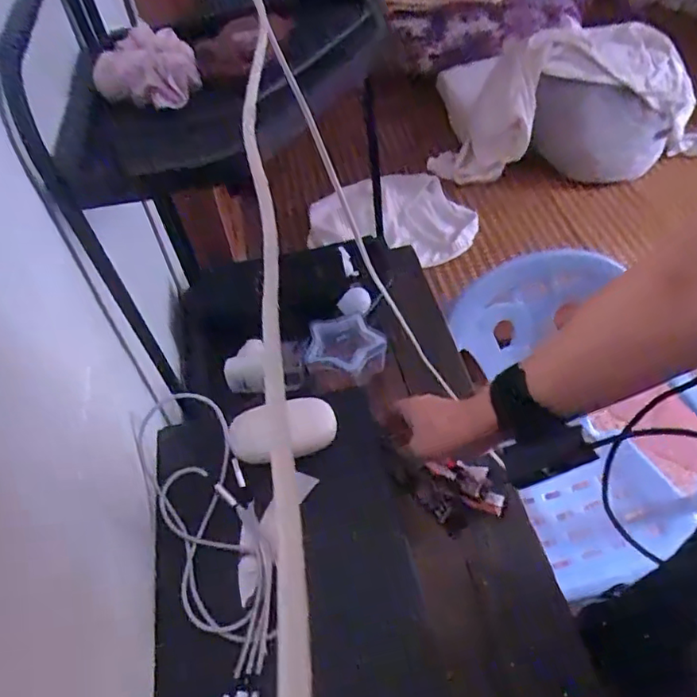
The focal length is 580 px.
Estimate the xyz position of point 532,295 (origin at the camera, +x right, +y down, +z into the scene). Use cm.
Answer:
(28.3, -8.2, 89.1)

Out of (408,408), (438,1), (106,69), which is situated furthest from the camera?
(438,1)

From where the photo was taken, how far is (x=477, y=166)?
1312 mm

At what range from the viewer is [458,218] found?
4.138 feet

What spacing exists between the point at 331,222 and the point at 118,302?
32.02 inches

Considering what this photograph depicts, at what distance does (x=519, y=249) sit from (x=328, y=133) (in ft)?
1.71

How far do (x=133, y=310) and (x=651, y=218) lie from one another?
1.36 metres

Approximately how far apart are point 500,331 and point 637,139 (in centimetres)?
71.3

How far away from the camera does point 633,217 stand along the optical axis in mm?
1405

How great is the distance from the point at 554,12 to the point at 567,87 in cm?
67.5

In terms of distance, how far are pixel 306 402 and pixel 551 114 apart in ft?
3.33

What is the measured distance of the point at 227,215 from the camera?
664mm

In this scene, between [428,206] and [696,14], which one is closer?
[428,206]

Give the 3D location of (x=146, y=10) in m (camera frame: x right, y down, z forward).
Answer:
(-0.229, -0.384, 0.669)

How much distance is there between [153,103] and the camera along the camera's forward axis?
1.588 feet

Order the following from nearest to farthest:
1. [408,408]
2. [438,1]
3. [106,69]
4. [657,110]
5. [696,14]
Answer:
[106,69], [408,408], [657,110], [438,1], [696,14]

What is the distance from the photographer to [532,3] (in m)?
1.68

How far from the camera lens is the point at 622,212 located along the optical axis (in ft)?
4.57

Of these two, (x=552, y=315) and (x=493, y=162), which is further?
(x=493, y=162)

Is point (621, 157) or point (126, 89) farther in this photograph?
point (621, 157)

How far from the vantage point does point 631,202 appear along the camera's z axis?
54.72 inches

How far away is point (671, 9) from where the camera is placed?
1.93m

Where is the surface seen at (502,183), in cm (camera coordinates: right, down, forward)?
(34.8, -37.0, 130.9)
